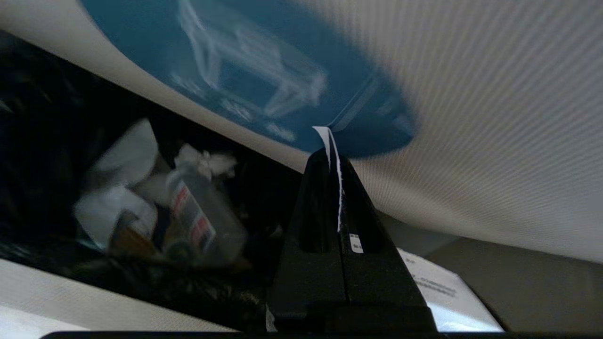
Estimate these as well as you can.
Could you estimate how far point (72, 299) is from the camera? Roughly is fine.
13 cm or so.

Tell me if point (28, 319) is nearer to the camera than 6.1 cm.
Nope.

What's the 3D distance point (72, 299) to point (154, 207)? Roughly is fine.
The distance is about 24 cm.

